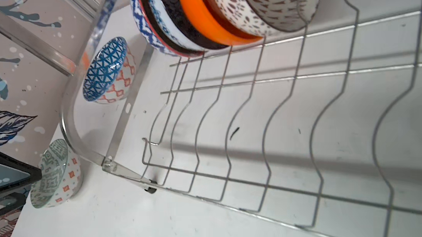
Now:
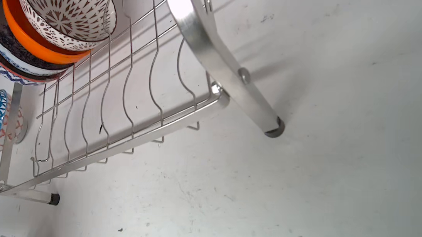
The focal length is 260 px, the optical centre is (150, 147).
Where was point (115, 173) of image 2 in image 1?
[241, 202]
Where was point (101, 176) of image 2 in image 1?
[219, 194]
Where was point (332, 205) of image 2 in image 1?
out of view
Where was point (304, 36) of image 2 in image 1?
out of view
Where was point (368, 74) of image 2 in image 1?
out of view
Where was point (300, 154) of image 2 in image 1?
out of view
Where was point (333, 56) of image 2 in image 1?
out of view
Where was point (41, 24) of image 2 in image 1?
out of view
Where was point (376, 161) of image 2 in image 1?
out of view
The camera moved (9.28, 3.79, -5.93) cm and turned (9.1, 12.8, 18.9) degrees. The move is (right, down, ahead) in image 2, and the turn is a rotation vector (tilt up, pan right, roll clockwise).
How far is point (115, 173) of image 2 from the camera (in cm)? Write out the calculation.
Match in image 1: (241, 202)
Lens distortion: small
With the camera's turn undone = (241, 202) rotated by (-9.1, -12.8, -18.9) degrees = (202, 219)
Shift in x = 202 - 115 = 87 px
Pixels from centre = 202 - 150 = 52 px
Depth = (focal length * move right - pixels from centre * move ahead) / shift = (260 * 9.28 - 52 * (-5.93)) / 87 = (2412.8 - (-308.36)) / 87 = 2721.16 / 87 = 31.3 cm
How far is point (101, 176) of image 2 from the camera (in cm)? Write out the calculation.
Match in image 1: (219, 194)
Lens distortion: small
With the camera's turn undone = (219, 194) rotated by (-9.1, -12.8, -18.9) degrees = (180, 219)
Shift in x = 180 - 101 = 79 px
Pixels from centre = 180 - 150 = 30 px
Depth = (focal length * move right - pixels from centre * move ahead) / shift = (260 * 9.28 - 30 * (-5.93)) / 79 = (2412.8 - (-177.9)) / 79 = 2590.7 / 79 = 32.8 cm
